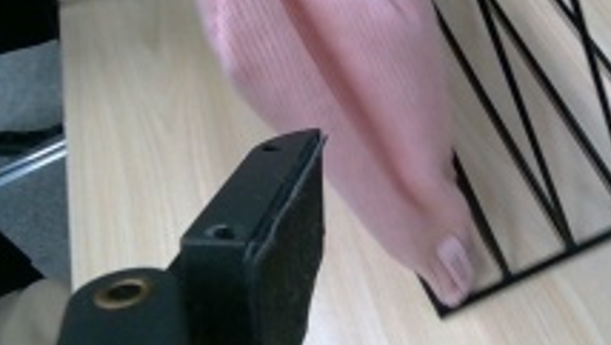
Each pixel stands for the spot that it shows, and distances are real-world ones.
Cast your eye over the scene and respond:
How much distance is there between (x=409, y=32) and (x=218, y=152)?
206 mm

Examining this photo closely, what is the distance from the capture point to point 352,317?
11.26 inches

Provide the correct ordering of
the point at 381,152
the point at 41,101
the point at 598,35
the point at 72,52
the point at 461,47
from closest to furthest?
the point at 381,152, the point at 598,35, the point at 461,47, the point at 72,52, the point at 41,101

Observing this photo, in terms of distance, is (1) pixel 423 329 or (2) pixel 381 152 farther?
(1) pixel 423 329

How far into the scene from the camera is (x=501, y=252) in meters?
0.267

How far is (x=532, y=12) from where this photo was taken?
32.8cm

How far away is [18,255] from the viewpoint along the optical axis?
647mm

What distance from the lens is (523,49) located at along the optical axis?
12.39 inches

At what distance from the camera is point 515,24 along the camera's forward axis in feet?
1.079

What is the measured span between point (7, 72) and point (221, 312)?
5.564ft

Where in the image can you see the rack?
[589,1]

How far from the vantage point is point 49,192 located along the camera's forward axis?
137.3 centimetres

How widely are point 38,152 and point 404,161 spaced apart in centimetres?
132.4

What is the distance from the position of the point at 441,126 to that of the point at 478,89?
12.8 centimetres

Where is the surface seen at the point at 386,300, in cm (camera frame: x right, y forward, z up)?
(3.8, 28.3, -5.8)

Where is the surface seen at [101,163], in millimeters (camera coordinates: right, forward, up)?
(-116, 393, 6)

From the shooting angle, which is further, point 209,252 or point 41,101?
point 41,101

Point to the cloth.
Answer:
(306, 27)

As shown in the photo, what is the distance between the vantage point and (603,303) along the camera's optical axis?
0.244 metres
